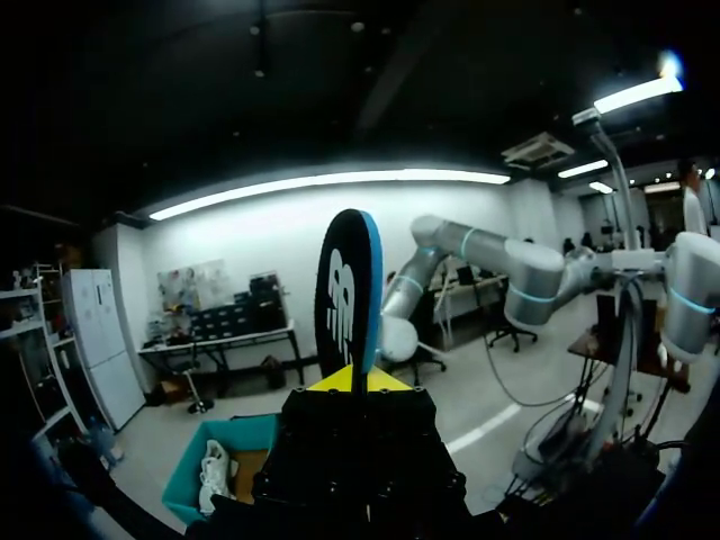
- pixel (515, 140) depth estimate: 9.2 ft
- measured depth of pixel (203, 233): 9.2 ft
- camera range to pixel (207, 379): 9.2 ft
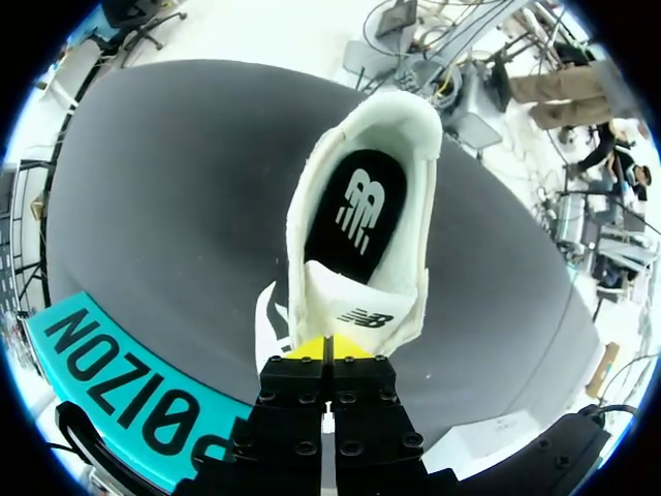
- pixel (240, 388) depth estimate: 0.7 ft
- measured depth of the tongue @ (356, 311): 0.4 ft
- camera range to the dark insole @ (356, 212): 0.5 ft
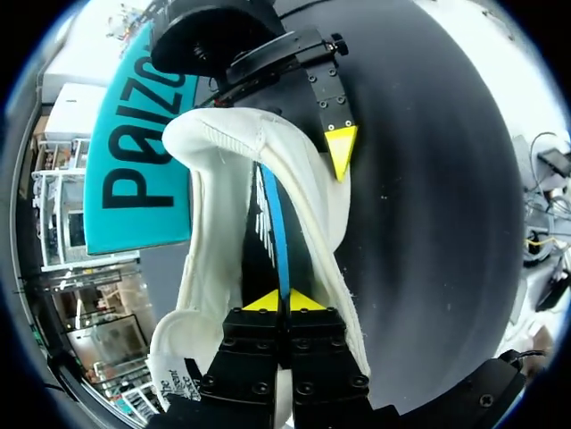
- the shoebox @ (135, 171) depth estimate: 0.6 ft
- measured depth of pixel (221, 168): 0.4 ft
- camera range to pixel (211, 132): 0.2 ft
